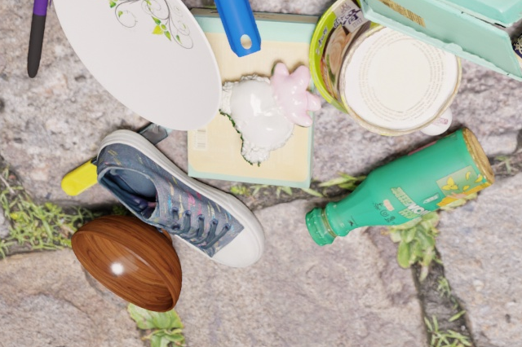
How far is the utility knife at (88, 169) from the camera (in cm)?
89.9
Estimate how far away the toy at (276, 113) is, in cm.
78.0
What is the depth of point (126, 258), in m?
0.871
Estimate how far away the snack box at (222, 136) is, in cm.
82.7
